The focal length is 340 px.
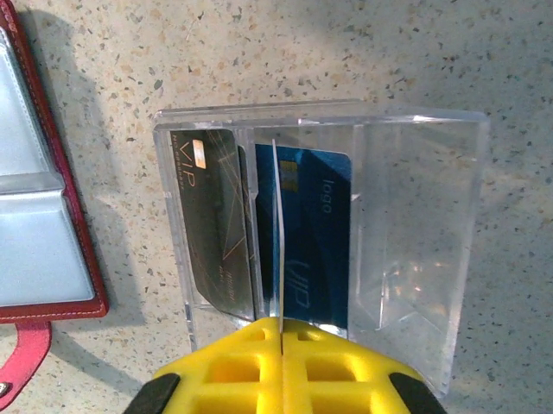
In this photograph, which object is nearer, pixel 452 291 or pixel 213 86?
pixel 213 86

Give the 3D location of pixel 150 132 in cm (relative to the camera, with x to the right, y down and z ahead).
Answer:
(-6.0, -3.7, 15.8)

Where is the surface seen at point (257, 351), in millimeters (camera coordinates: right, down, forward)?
(-4, 30, 71)

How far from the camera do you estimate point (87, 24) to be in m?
0.14

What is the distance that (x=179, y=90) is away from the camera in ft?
0.50

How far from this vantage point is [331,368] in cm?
7.1

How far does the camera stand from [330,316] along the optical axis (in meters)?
0.13

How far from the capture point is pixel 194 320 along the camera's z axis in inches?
7.66

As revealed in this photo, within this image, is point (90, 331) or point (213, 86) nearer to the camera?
point (213, 86)

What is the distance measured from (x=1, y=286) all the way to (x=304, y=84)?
190 millimetres

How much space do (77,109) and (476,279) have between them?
0.711 ft

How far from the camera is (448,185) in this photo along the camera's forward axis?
0.16 m

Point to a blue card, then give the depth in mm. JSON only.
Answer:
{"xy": [315, 241], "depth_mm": 123}

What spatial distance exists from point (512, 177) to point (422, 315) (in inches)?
3.31

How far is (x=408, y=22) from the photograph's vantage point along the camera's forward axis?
0.453 feet

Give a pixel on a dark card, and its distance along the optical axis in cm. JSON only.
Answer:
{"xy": [212, 225], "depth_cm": 13.8}

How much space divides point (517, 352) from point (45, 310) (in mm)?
270

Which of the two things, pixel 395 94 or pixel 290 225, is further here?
pixel 395 94

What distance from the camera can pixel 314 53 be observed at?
14.3 cm
